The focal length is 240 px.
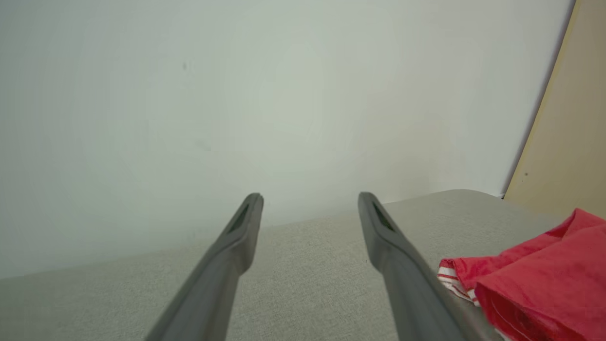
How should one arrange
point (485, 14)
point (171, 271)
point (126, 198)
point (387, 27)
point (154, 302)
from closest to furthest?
point (154, 302) < point (171, 271) < point (126, 198) < point (387, 27) < point (485, 14)

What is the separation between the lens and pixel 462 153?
928mm

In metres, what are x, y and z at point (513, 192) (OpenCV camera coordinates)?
(1.013, 0.103, 1.106)

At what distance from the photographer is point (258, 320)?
0.216m

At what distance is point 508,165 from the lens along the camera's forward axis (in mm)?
1102

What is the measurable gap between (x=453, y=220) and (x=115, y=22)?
70.2 cm

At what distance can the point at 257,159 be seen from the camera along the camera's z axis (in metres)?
0.598

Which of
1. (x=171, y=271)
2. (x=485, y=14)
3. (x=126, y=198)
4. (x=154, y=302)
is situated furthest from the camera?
(x=485, y=14)

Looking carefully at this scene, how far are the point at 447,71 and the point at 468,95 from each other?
156 millimetres

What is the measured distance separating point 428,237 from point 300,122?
0.393 metres

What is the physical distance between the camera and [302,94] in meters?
0.594

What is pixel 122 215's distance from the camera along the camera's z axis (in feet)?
1.666

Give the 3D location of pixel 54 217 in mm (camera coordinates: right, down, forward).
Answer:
(-497, 93, 455)

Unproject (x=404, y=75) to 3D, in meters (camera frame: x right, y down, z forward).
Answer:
(0.297, -0.277, 0.700)

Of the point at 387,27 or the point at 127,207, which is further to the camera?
the point at 387,27

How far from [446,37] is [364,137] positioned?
1.301 ft

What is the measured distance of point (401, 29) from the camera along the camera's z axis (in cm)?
65.1

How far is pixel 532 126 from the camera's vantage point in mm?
1052

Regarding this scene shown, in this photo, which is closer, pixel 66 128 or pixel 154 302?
pixel 154 302

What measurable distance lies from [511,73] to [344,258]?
3.515 ft

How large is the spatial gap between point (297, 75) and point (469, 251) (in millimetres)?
490

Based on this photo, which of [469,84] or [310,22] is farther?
[469,84]

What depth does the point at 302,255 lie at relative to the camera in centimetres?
31.3
